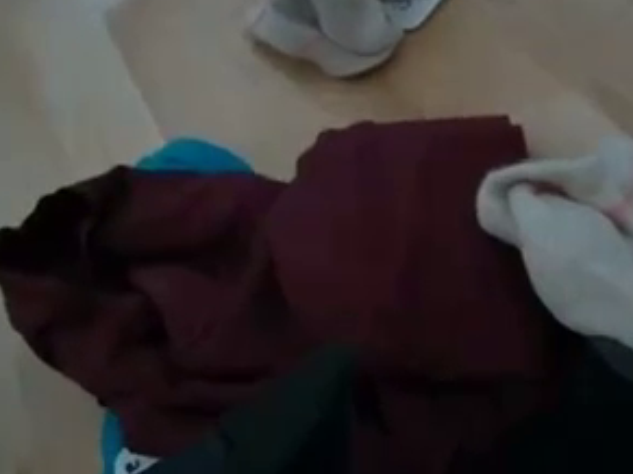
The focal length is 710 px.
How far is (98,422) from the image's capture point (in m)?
0.246

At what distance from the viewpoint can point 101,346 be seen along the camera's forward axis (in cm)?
22.5

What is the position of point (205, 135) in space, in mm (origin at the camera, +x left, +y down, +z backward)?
(45, -42, -300)

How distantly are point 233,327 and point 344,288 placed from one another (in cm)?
3.7

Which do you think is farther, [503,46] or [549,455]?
[503,46]

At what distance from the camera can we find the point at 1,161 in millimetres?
352

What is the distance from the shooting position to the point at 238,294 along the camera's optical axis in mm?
206

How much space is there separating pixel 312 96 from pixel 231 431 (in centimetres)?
22.5

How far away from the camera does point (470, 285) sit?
178 mm

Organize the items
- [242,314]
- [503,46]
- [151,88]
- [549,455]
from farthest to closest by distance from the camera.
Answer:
1. [151,88]
2. [503,46]
3. [242,314]
4. [549,455]

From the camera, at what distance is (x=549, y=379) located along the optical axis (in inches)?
6.72

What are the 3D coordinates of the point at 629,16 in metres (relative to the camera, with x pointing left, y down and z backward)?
(-0.111, -0.078, -0.239)

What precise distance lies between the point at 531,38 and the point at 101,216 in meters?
0.164

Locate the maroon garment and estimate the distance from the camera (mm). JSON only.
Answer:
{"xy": [307, 262], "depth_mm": 190}

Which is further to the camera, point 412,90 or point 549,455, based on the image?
point 412,90

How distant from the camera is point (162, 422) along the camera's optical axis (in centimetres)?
21.2

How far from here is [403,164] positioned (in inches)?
7.89
